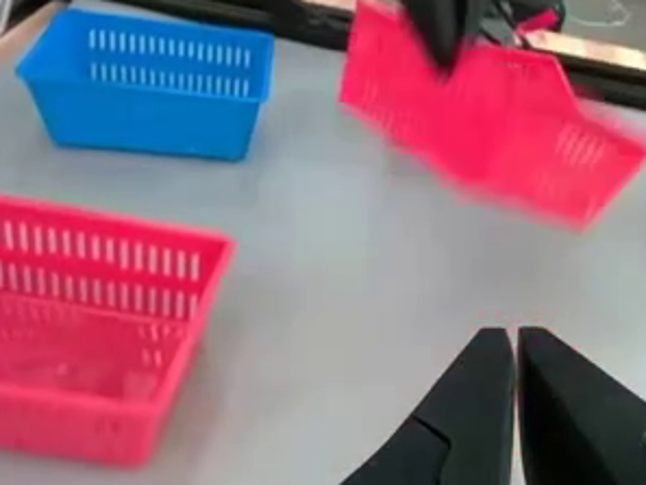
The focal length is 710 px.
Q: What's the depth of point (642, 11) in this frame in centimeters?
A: 324.1
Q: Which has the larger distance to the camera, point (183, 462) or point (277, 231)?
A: point (277, 231)
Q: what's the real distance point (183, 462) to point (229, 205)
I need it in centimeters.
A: 19.2
